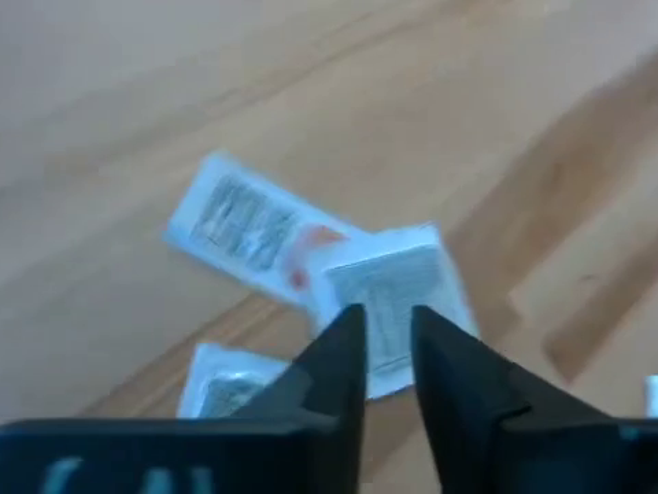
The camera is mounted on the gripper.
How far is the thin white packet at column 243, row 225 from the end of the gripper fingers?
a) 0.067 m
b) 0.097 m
a) 0.067 m
